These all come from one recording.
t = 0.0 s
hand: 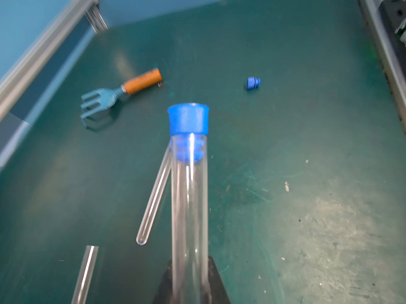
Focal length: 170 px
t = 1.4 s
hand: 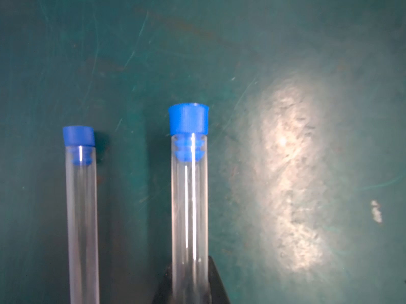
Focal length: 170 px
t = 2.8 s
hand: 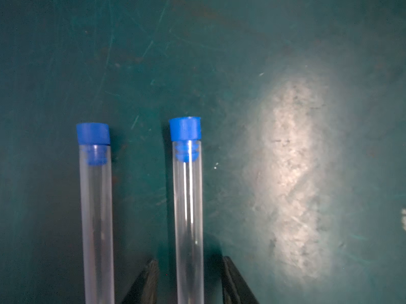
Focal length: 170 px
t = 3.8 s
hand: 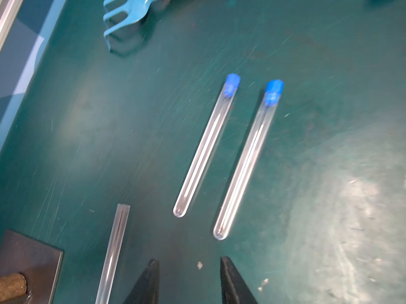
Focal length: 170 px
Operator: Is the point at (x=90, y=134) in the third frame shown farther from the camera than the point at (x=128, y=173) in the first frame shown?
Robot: no
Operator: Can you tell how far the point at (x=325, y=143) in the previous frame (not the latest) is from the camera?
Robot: 9.8cm
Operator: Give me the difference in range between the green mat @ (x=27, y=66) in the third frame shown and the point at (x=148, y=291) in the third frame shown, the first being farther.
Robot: 2.8cm
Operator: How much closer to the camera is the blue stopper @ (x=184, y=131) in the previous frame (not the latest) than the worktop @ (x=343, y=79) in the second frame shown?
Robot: 2.3cm
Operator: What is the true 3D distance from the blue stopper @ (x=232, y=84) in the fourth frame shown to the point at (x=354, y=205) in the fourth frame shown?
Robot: 15.6cm
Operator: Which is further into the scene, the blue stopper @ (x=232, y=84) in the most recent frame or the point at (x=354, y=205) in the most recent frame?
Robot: the blue stopper @ (x=232, y=84) in the most recent frame
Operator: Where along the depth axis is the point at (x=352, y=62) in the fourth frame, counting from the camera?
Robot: 18.6cm
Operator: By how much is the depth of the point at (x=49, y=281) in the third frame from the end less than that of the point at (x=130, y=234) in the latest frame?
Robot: 9.9cm
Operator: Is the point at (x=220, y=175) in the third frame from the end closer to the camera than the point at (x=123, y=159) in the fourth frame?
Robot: yes
